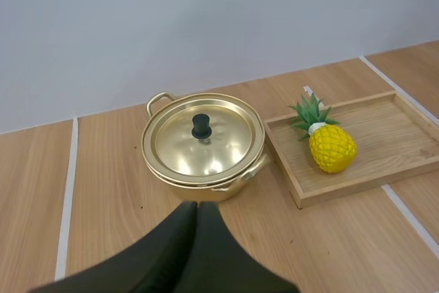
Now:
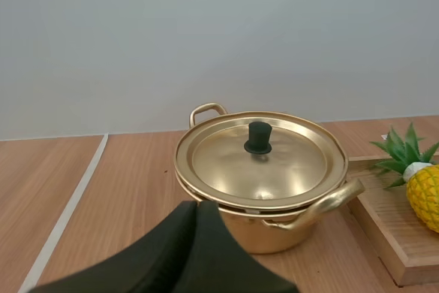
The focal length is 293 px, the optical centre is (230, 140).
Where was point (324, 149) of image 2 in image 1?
[250, 123]
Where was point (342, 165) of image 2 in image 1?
[261, 137]
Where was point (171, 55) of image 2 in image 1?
[118, 46]
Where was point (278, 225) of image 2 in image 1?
[220, 189]
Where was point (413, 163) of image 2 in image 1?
[313, 124]
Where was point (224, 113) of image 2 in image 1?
[174, 99]
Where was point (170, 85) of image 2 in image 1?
[122, 70]
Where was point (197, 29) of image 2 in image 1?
[137, 21]
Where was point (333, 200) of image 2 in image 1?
[250, 174]
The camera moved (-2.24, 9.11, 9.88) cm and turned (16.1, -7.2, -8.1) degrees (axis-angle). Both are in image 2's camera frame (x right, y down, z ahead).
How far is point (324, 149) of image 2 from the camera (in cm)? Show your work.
Same point in image 1: (250, 123)
Lens distortion: small
With the camera's turn undone = (250, 123) rotated by (-16.1, 7.2, 8.1) degrees = (285, 213)
Parallax in y = 213 − 149 = 64 px
Pixels from centre = 213 − 140 = 73 px
Depth = (focal length × move down − pixels from centre × move ahead) ÷ parallax = (293 × 9.11 − 73 × 9.88) ÷ 64 = (2669.23 − 721.24) ÷ 64 = 1947.99 ÷ 64 = 30.4 cm
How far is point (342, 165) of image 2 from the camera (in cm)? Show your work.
Same point in image 1: (261, 137)
Lens distortion: small
With the camera's turn undone = (261, 137) rotated by (-16.1, 7.2, 8.1) degrees = (295, 230)
Parallax in y = 230 − 165 = 65 px
Pixels from centre = 230 − 140 = 90 px
Depth = (focal length × move down − pixels from centre × move ahead) ÷ parallax = (293 × 9.11 − 90 × 9.88) ÷ 65 = (2669.23 − 889.2) ÷ 65 = 1780.03 ÷ 65 = 27.4 cm
